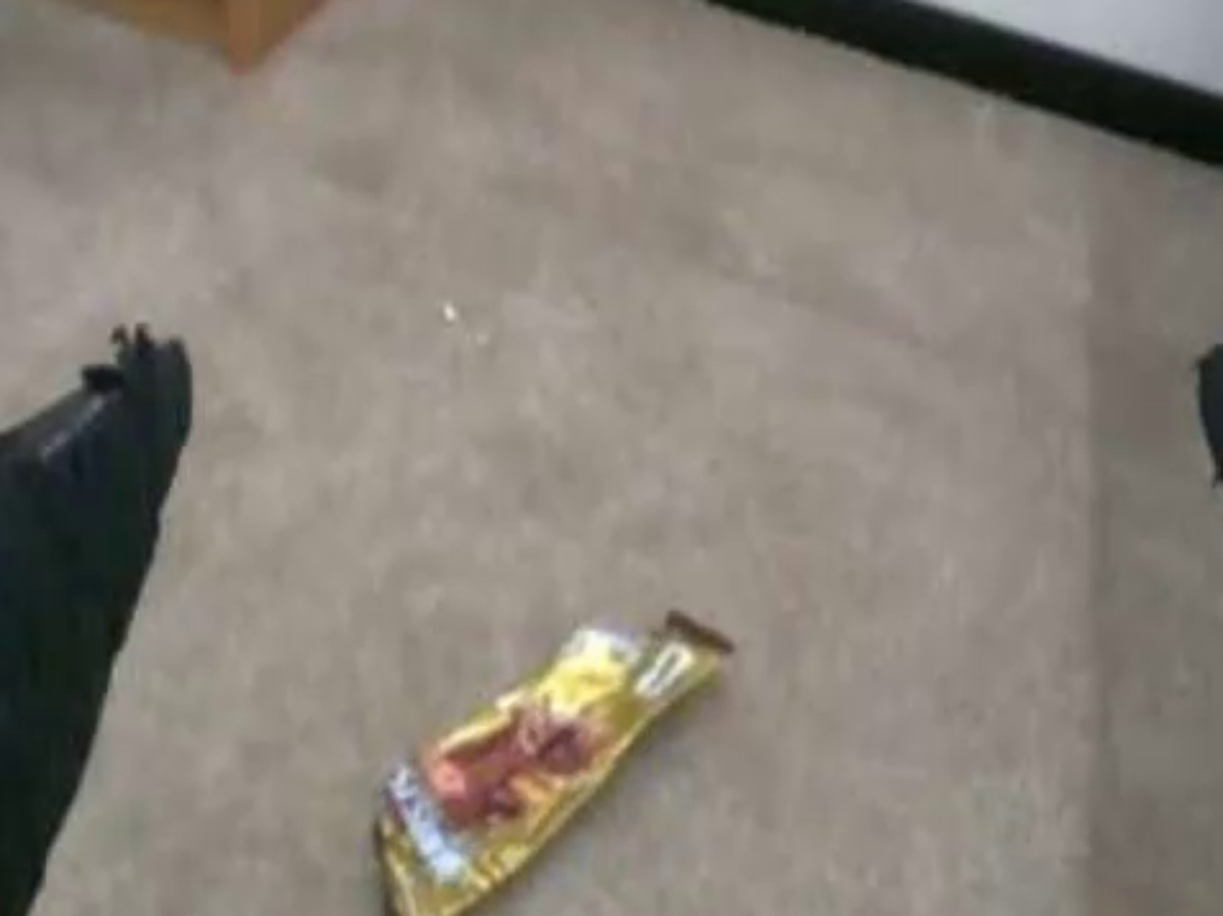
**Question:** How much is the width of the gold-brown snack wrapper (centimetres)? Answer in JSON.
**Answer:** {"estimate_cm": 6.5}

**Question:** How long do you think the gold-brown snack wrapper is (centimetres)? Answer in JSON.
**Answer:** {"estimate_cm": 19.2}

